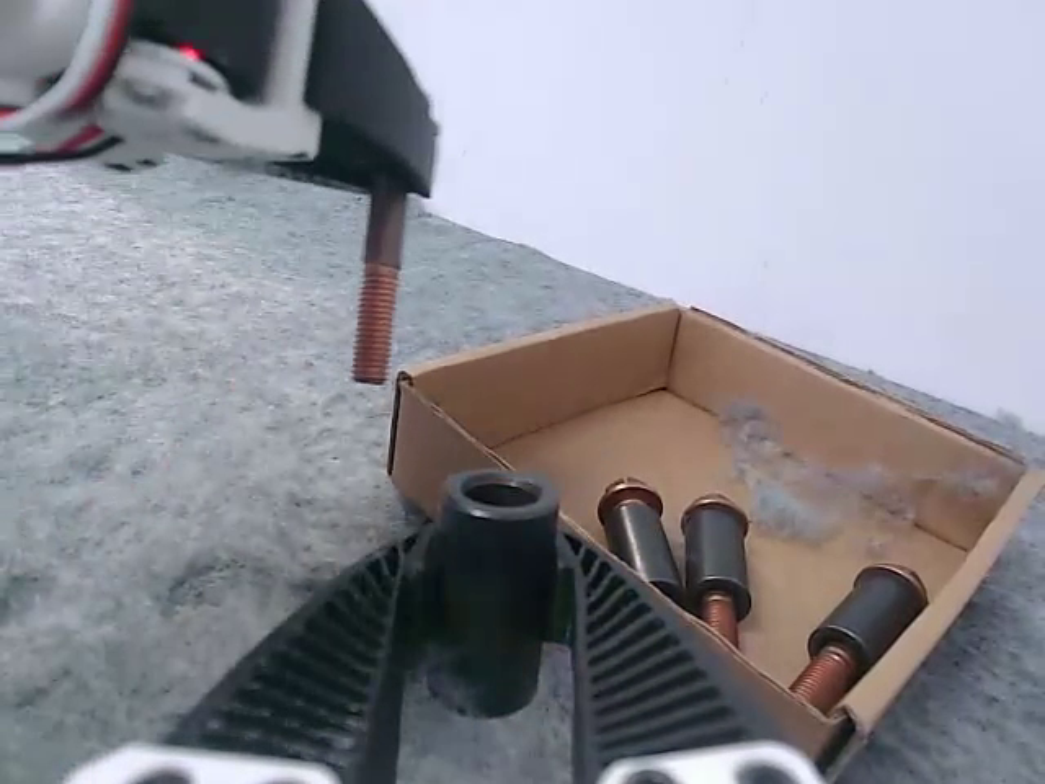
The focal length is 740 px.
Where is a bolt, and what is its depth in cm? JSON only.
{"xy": [712, 521], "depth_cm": 22.4}
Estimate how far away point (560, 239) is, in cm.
46.6
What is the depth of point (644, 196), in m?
0.427
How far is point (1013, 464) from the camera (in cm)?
24.6
